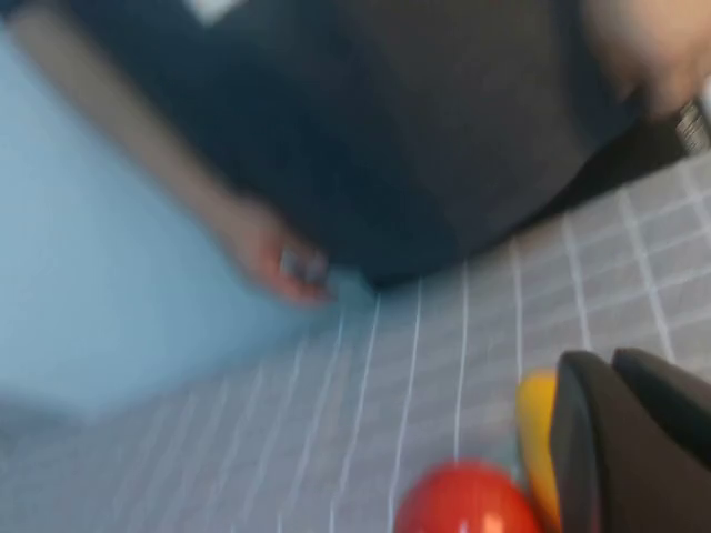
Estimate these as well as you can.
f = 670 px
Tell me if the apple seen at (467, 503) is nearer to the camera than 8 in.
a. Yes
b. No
b.
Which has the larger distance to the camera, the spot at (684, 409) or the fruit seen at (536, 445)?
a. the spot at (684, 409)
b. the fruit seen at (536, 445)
b.
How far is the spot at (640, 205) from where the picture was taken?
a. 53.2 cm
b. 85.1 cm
a.
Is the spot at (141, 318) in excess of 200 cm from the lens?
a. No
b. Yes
a.
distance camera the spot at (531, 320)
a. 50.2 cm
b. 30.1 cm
a.
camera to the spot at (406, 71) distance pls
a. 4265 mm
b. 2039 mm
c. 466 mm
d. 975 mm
c.
